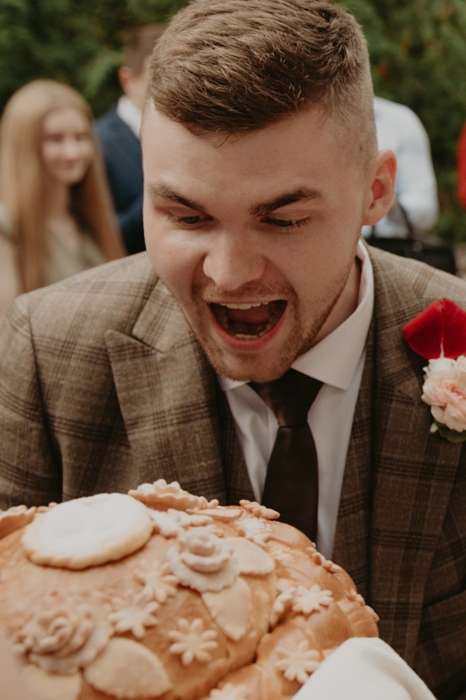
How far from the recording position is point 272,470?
66.0 inches

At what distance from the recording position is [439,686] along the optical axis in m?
1.80

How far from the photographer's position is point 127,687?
87cm

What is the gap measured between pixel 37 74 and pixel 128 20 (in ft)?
2.54

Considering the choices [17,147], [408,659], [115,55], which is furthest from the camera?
[115,55]

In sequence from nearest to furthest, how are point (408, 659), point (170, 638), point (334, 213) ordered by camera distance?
point (170, 638) → point (334, 213) → point (408, 659)

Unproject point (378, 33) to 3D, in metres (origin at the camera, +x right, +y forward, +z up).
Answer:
(1.05, 6.94, 2.27)

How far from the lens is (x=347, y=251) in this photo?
1506mm

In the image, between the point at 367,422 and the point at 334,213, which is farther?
the point at 367,422

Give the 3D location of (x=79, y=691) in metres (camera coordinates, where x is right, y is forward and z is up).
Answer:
(-0.14, 0.86, -0.31)

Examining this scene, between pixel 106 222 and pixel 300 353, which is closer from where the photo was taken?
pixel 300 353

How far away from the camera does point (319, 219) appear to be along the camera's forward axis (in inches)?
55.7

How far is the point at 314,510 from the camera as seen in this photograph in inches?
65.4

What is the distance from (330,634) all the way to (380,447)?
2.58ft

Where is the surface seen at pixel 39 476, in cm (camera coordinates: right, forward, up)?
(-36, 179, -23)

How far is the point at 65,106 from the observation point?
4.19 meters

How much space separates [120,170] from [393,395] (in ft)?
10.9

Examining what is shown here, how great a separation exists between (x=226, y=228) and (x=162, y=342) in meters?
0.47

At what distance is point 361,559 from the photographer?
172 centimetres

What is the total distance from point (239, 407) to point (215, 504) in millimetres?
680

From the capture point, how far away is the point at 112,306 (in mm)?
1874

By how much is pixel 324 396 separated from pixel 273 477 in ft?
0.72
